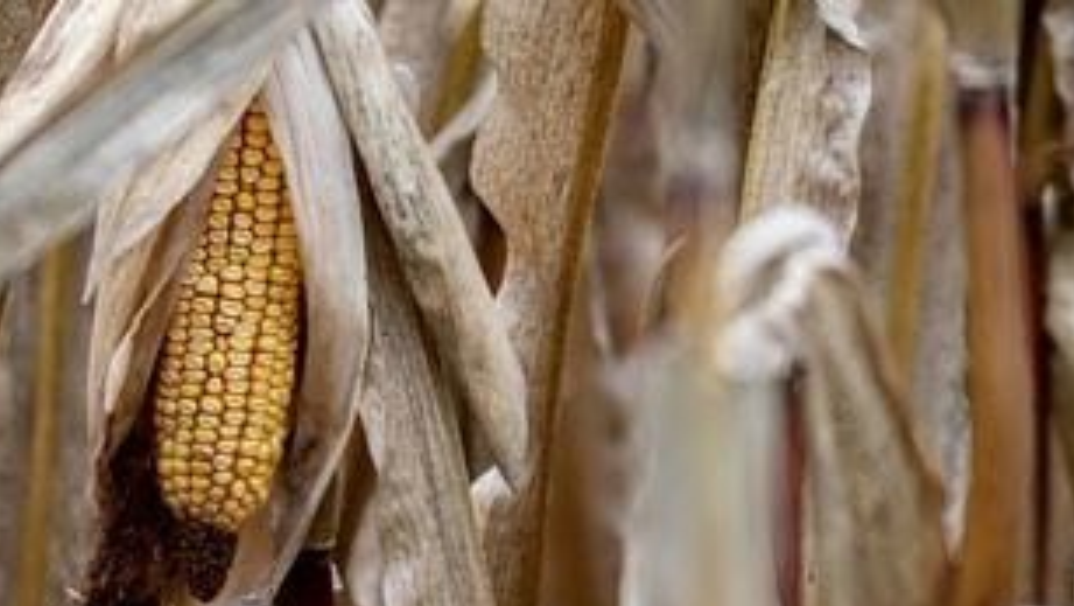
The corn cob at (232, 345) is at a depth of 1.7 metres.
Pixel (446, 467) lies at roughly 1.8 metres from the camera.
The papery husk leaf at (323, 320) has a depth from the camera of 1.7 metres.
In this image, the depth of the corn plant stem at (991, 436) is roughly 1.5 metres.
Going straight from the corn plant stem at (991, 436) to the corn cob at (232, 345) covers 0.3 metres.
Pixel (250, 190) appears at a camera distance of 1.7 metres.
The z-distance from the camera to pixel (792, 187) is 1.8 metres.
